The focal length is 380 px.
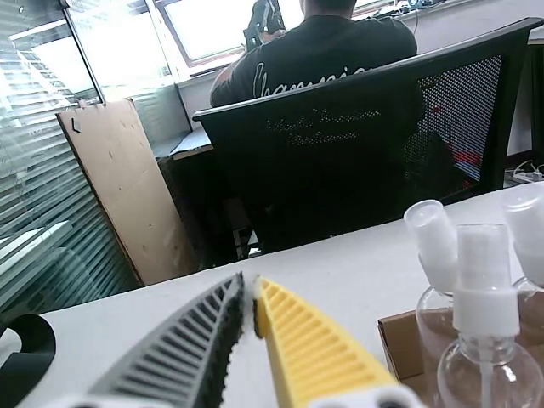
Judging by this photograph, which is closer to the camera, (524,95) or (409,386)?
(409,386)

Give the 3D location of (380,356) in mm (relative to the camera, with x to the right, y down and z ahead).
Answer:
(84, 120, 302)

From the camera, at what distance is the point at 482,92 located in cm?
54.6

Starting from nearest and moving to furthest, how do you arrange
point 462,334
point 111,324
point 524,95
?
point 462,334 < point 111,324 < point 524,95

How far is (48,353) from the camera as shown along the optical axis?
17.60 inches

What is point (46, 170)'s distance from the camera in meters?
0.978

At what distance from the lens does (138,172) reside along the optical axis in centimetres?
123.3

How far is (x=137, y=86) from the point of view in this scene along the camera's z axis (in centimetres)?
149.2

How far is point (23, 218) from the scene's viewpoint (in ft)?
2.886

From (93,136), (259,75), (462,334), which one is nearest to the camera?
(462,334)

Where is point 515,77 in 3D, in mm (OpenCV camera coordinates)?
(339, -176, 536)

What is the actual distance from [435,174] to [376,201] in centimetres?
10.4

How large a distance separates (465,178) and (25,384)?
678 millimetres

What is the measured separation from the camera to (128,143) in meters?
1.217

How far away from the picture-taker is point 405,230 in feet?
1.500

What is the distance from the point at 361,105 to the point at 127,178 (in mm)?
840

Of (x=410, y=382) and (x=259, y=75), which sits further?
(x=259, y=75)

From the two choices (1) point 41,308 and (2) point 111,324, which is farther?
(1) point 41,308

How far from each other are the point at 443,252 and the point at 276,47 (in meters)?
0.746

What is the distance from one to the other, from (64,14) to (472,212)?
48.88 inches

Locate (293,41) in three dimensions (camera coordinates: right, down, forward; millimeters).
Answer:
(45, -344, 814)

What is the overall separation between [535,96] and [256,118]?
6.381 feet

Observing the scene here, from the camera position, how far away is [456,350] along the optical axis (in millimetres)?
170
